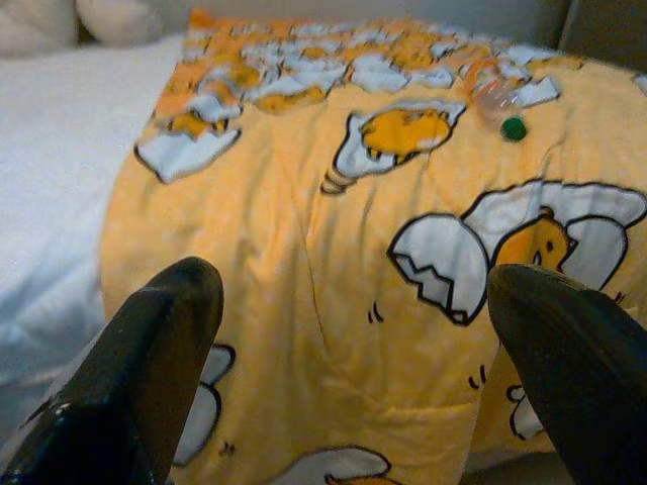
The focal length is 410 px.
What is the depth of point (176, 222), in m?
0.396
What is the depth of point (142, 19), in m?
1.135
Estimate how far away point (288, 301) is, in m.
0.378
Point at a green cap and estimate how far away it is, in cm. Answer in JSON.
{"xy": [513, 129], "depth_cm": 51.4}
